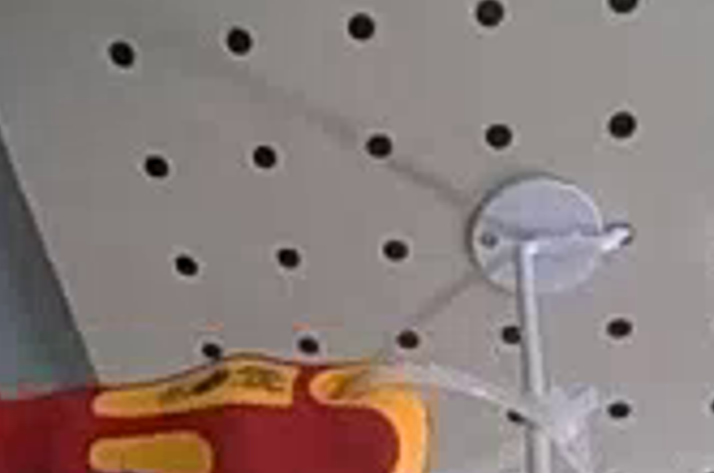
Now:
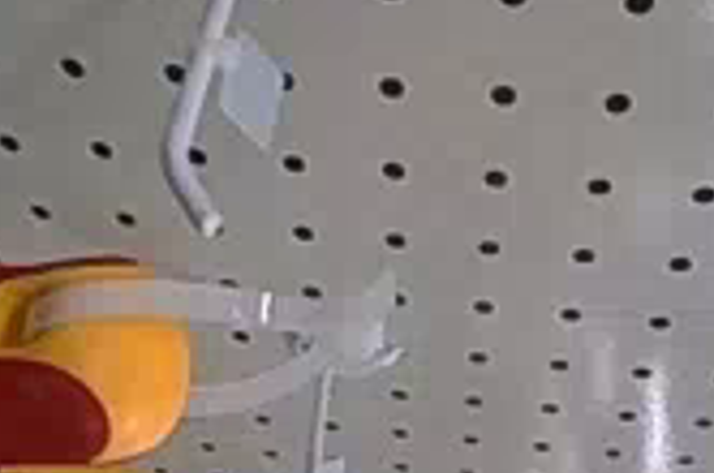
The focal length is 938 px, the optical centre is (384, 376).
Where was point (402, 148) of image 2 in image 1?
[627, 462]
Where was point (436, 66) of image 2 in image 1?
[662, 389]
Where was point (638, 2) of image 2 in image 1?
out of view
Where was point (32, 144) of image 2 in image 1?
out of view
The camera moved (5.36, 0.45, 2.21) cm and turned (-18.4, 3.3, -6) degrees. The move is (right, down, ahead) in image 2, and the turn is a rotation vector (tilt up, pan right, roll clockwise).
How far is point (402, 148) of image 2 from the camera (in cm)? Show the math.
Same point in image 1: (627, 462)
Lens distortion: small
With the camera's turn undone = (627, 462) rotated by (18.4, -3.3, 6) degrees = (579, 181)
Shift in x = 579 - 402 = 177 px
Pixels from centre = 579 - 384 = 195 px
Depth = (focal length * move right - pixels from centre * move ahead) / shift = (938 * 5.36 - 195 * 2.21) / 177 = (5027.68 - 430.95) / 177 = 4596.73 / 177 = 26.0 cm
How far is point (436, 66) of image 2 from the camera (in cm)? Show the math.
Same point in image 1: (662, 389)
Lens distortion: small
With the camera's turn undone = (662, 389) rotated by (18.4, -3.3, 6) degrees = (628, 109)
Shift in x = 628 - 436 = 192 px
Pixels from centre = 628 - 384 = 244 px
Depth = (focal length * move right - pixels from centre * move ahead) / shift = (938 * 5.36 - 244 * 2.21) / 192 = (5027.68 - 539.24) / 192 = 4488.44 / 192 = 23.4 cm
